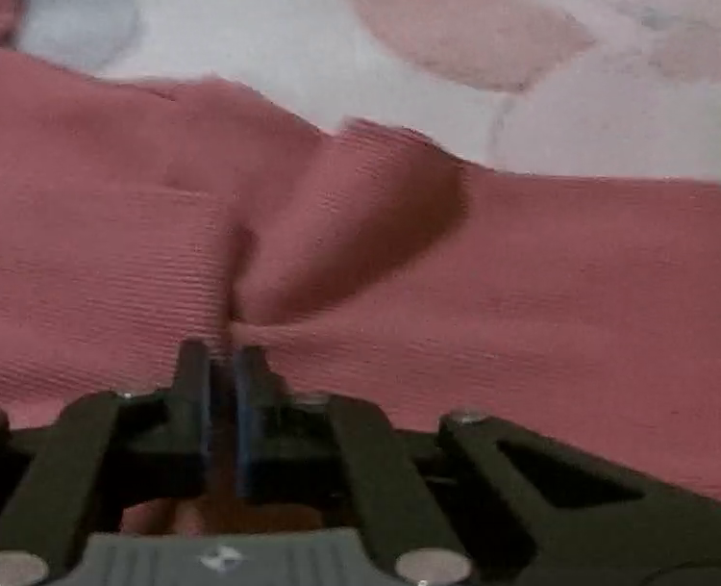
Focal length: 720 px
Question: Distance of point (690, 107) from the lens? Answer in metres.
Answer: 0.201m

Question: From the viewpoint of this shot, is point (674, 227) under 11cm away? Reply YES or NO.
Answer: NO

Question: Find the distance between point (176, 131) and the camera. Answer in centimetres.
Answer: 19.3cm

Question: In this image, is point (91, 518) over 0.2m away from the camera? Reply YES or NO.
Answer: NO

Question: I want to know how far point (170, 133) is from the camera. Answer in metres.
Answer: 0.192m

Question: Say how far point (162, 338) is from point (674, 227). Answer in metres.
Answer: 0.134m

